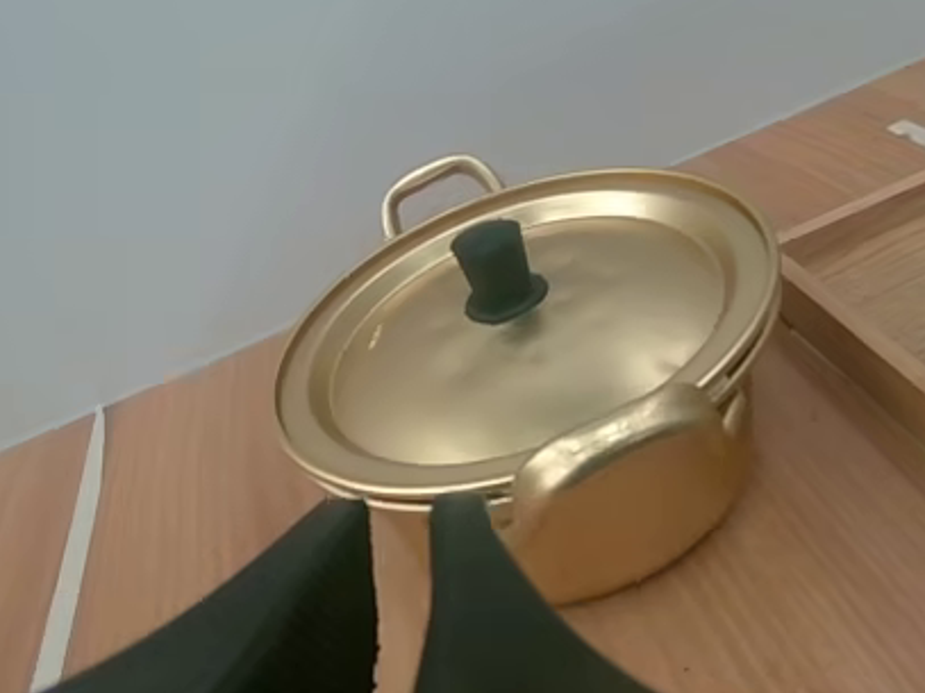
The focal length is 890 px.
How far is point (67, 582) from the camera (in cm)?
37.4
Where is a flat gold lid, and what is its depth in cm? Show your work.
Position in the image: (526, 314)
Edge pixels: (285, 440), (757, 214)
Span in pixels = √((757 - 285)² + (440 - 214)²) = 523 px
True span ≈ 16.6 cm
Distance = focal length · true span / span in pixels = 890 · 16.6 / 523 = 28.2 cm
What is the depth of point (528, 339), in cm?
26.8
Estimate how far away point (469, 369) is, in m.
0.268
